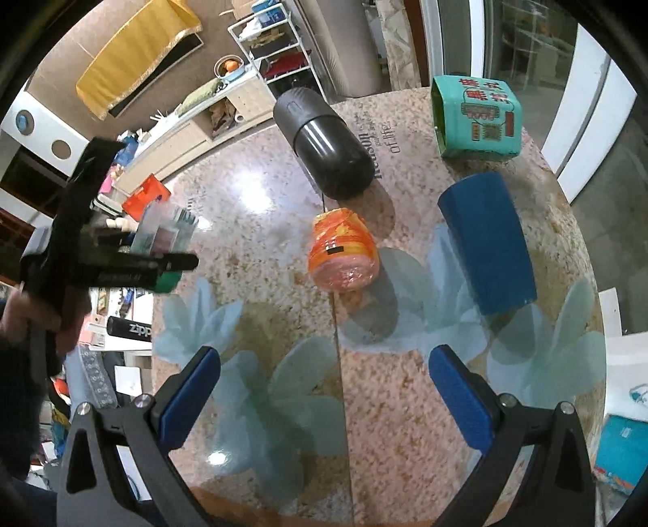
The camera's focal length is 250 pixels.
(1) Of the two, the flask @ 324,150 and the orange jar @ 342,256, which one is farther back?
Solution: Of the two, the flask @ 324,150 and the orange jar @ 342,256, the farther is the flask.
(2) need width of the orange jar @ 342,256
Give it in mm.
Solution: Width-wise, the orange jar @ 342,256 comes in at 59 millimeters.
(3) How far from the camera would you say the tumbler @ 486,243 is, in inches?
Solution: The tumbler @ 486,243 appears at a camera distance of 6.6 inches.
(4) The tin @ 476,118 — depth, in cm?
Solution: The range from the camera to the tin @ 476,118 is 17.4 centimeters.
